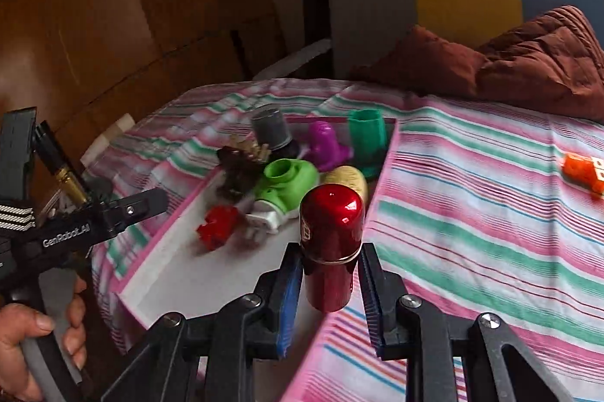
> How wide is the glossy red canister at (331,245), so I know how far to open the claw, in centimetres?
~2.4 cm
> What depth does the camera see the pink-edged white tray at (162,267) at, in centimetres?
~21.9 cm
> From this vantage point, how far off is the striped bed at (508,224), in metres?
~0.189 m
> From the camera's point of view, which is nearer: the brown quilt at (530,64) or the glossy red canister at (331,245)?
the glossy red canister
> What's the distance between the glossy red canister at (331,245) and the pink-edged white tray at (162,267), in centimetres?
~21.4 cm
